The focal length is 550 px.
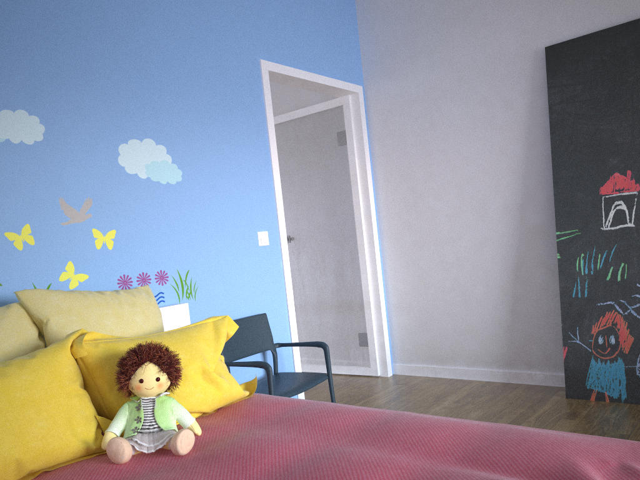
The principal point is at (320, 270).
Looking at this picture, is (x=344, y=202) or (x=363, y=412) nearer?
(x=363, y=412)

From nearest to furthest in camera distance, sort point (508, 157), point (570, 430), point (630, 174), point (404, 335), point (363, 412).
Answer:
point (363, 412)
point (570, 430)
point (630, 174)
point (508, 157)
point (404, 335)

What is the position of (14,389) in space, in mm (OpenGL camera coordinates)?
(-828, -323, -1501)

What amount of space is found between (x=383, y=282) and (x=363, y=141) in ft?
3.39

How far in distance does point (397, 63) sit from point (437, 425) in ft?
9.74

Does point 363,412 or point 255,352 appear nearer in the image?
point 363,412

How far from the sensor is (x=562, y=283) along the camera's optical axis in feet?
10.3

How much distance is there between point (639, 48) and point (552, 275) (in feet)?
4.26

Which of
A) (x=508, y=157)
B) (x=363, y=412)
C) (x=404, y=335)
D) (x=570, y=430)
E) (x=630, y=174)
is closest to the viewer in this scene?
(x=363, y=412)

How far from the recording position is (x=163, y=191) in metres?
2.67

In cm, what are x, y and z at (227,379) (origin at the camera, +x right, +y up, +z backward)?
(-33, -39, -199)

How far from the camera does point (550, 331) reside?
3.38 m

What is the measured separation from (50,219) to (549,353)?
2847 millimetres

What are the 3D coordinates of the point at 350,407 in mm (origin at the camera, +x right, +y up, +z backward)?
(103, -463, -1876)

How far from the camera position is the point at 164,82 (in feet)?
8.89

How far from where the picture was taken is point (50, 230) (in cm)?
225

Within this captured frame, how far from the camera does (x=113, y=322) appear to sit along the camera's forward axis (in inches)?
80.3

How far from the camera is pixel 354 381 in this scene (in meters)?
4.04

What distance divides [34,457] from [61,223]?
111cm

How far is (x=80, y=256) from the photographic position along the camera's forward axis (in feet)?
7.67

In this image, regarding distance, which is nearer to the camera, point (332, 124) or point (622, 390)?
point (622, 390)

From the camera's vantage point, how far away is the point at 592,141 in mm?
3042

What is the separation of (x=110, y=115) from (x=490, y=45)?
2.32 m
